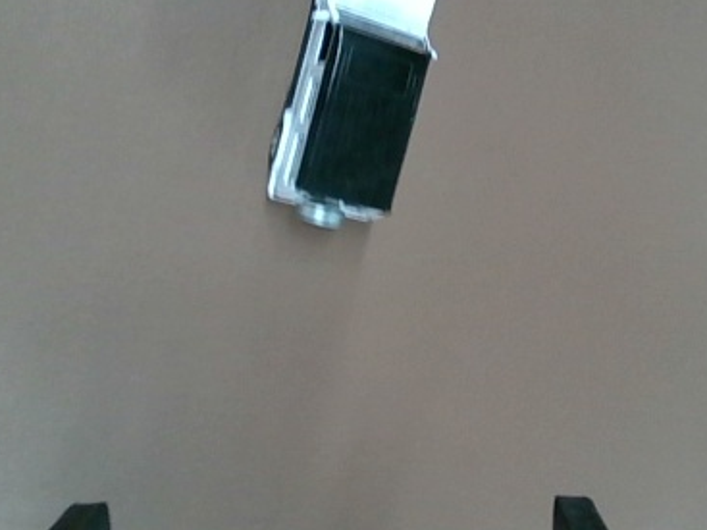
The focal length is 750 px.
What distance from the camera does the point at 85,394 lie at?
1.118ft

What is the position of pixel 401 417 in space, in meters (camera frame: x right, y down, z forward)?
(0.025, 0.078, 0.387)

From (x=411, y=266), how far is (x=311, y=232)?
0.179ft

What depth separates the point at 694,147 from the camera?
1.340 feet

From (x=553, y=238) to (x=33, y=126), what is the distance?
0.26 m

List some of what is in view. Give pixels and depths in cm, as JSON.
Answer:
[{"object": "jeep", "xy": [355, 95], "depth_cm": 31.6}]

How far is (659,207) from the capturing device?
408 millimetres

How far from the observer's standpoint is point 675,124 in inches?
15.83

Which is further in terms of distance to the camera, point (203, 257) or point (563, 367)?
point (563, 367)

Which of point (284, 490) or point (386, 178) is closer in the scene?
point (386, 178)

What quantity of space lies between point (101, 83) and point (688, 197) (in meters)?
0.31

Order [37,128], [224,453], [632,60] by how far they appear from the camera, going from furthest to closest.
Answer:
[632,60], [224,453], [37,128]

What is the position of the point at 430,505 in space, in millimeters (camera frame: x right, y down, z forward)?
(41, 128, 401)

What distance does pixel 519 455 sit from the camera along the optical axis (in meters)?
0.41

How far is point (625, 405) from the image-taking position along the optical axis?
1.394ft

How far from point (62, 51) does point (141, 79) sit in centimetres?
3.3

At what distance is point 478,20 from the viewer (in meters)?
0.36

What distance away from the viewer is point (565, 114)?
383 mm
